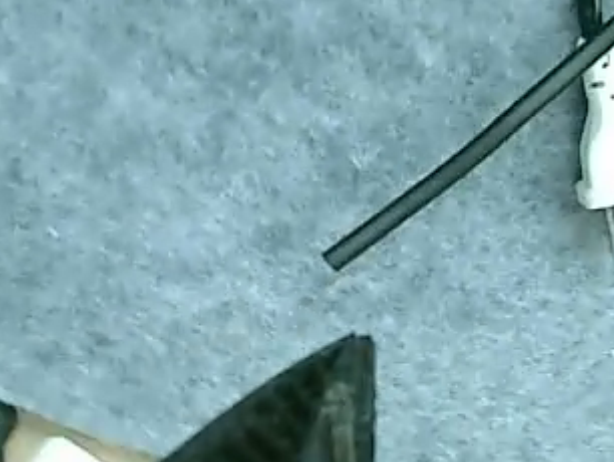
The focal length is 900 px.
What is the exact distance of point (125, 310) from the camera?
0.735ft

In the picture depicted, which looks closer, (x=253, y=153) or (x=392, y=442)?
(x=253, y=153)

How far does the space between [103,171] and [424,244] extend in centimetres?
7.5

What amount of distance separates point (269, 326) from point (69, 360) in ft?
0.155

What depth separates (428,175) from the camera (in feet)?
0.666

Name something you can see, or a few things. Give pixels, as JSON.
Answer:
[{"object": "loose black cord", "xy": [504, 127]}]

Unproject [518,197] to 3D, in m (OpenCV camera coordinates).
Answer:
(0.051, -0.008, 0.213)

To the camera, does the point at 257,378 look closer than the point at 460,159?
No

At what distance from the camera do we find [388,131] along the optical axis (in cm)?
20.8

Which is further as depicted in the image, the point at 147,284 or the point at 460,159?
the point at 147,284

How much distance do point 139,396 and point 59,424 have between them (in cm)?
2.0

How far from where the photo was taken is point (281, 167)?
0.212 metres

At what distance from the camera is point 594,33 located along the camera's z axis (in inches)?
7.62

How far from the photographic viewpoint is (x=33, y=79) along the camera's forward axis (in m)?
0.206

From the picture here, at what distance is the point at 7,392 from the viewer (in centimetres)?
23.1

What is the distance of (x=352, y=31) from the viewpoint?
7.89 inches

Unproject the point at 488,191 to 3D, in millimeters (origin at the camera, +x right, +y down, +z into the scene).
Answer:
(43, -9, 213)
